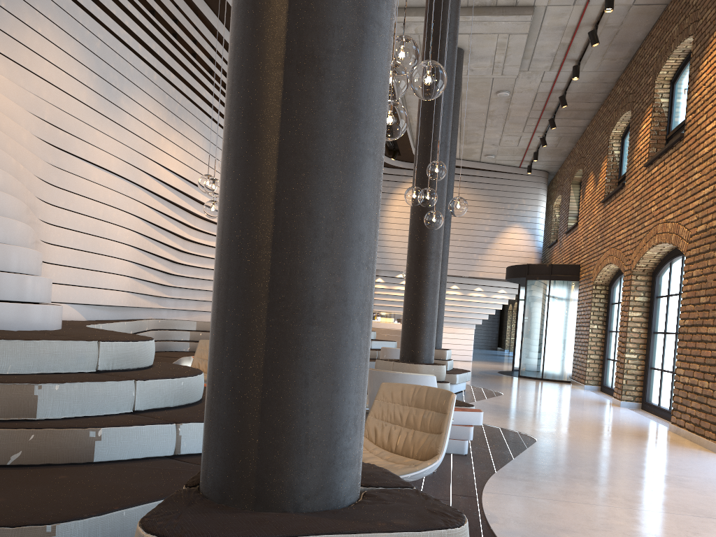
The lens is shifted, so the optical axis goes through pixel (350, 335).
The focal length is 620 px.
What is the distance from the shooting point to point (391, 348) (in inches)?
347

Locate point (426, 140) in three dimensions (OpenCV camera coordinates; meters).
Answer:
(0.80, -2.06, 6.52)

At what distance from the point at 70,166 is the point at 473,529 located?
16.5 ft

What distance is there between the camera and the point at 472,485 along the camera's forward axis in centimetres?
441

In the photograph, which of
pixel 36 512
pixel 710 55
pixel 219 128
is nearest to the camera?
pixel 36 512

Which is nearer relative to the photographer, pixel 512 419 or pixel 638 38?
pixel 512 419

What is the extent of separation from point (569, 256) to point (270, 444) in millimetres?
15934

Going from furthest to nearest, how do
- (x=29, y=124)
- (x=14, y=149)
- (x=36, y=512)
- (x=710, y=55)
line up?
(x=710, y=55), (x=29, y=124), (x=14, y=149), (x=36, y=512)

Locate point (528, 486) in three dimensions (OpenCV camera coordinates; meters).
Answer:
(1.30, 1.10, 4.48)

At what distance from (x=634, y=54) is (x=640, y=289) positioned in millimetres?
4301

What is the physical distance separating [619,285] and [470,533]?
1024cm

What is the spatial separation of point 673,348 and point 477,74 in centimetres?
639

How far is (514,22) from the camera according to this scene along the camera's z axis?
32.1 feet

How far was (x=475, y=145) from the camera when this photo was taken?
55.7ft

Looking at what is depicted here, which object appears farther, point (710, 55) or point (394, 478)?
point (710, 55)

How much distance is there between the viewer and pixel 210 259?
1036cm

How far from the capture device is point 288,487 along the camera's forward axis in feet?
4.20

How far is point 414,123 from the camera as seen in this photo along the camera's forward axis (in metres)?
15.5

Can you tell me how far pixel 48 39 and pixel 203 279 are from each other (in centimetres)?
536

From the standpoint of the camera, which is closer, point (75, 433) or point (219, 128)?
point (75, 433)

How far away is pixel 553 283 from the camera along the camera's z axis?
47.8 feet

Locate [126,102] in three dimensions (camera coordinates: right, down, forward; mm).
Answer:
(-2488, -2578, 6828)

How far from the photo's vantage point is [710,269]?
6.94 metres
